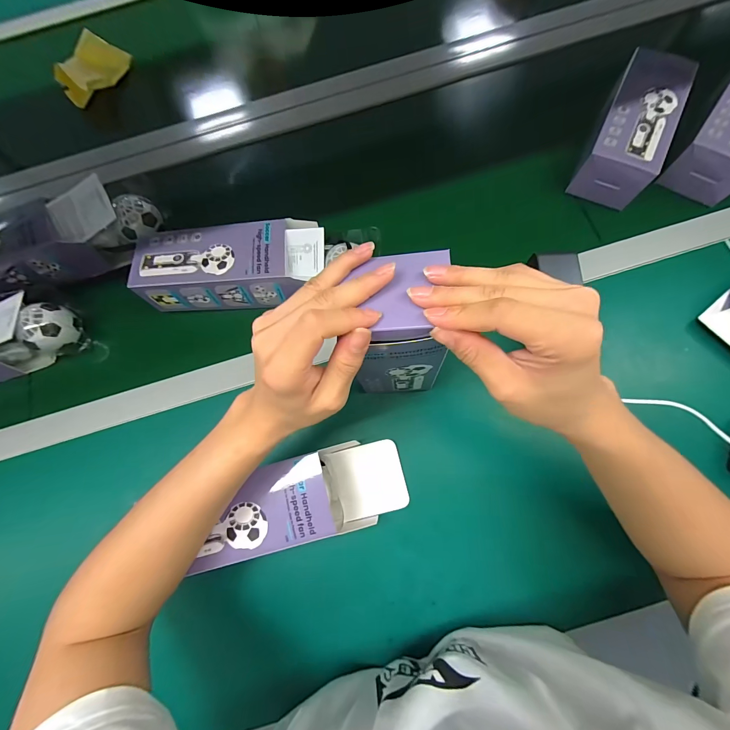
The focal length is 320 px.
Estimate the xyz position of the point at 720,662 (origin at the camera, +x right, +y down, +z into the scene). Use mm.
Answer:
(222, 186, 202)

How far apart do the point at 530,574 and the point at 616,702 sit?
0.160m

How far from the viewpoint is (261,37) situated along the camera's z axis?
42.85 inches

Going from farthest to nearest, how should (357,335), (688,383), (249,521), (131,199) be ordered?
(131,199)
(688,383)
(249,521)
(357,335)

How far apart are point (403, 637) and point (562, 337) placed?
1.137 ft

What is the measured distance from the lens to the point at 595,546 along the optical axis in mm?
346

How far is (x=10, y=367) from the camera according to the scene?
423mm

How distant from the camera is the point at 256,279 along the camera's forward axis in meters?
0.391

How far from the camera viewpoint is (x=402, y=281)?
0.714ft

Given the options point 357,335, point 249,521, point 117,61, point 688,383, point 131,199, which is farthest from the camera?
point 117,61

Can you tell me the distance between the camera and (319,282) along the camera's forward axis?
0.716ft

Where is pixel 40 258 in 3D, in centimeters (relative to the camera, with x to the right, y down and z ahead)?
(-44.0, -14.5, 43.9)

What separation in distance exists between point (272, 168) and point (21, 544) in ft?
2.538

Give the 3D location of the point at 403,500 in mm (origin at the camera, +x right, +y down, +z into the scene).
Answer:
(44, 154, 369)

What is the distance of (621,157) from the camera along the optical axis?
1.283 ft

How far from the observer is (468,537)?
14.62 inches

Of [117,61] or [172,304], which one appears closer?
[172,304]

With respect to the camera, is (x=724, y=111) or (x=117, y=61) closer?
(x=724, y=111)

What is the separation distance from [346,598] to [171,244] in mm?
467

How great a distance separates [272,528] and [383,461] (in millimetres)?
135

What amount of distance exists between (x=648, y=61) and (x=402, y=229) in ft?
1.373

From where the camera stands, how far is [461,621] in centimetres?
33.4

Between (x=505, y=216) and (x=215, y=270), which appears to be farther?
(x=505, y=216)
